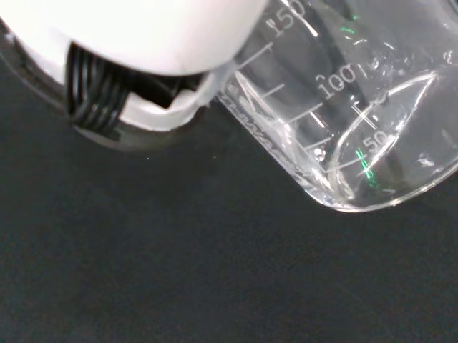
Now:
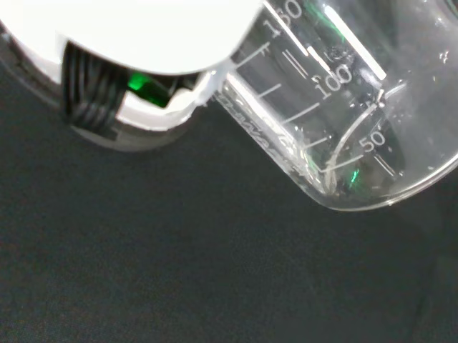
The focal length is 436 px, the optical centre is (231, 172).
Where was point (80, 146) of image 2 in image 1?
[113, 195]
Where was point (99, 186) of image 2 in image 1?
[131, 231]
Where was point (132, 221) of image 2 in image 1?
[166, 263]
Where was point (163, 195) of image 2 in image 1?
[196, 233]
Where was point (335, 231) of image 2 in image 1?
[405, 255]
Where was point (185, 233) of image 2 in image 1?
[223, 271]
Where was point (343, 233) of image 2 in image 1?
[417, 257]
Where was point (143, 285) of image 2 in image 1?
[182, 330]
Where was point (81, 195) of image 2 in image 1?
[116, 241]
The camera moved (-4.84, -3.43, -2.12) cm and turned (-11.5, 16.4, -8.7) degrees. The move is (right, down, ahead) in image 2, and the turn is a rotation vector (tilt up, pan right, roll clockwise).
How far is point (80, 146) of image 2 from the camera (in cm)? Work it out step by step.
Match in image 1: (113, 195)
Lens distortion: small
Without the rotation = (113, 195) rotated by (11.5, -16.4, 8.7) degrees = (-35, 72)
Parallax in x = -35 - 80 = -115 px
Pixels from centre = -35 - 231 = -266 px
Depth = (focal length * move right - pixels from centre * move ahead) / parallax = (436 * (-4.84) - (-266) * (-2.12)) / (-115) = (-2110.24 - 563.92) / (-115) = -2674.16 / (-115) = 23.3 cm
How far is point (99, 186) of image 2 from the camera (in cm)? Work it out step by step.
Match in image 1: (131, 231)
Lens distortion: small
Without the rotation = (131, 231) rotated by (11.5, -16.4, 8.7) degrees = (-15, 117)
Parallax in x = -15 - 99 = -114 px
Pixels from centre = -15 - 231 = -246 px
Depth = (focal length * move right - pixels from centre * move ahead) / parallax = (436 * (-4.84) - (-246) * (-2.12)) / (-114) = (-2110.24 - 521.52) / (-114) = -2631.76 / (-114) = 23.1 cm
